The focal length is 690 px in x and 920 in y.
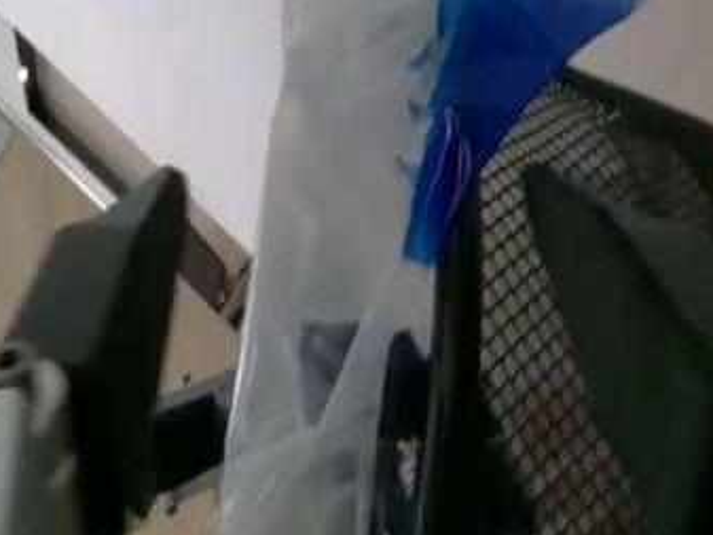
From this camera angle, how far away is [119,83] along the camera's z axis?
0.903m

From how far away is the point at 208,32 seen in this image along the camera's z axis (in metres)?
0.728

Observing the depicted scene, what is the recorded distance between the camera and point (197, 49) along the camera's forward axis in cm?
75.9

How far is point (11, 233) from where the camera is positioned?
2.103 meters

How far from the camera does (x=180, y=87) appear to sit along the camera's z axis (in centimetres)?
82.5
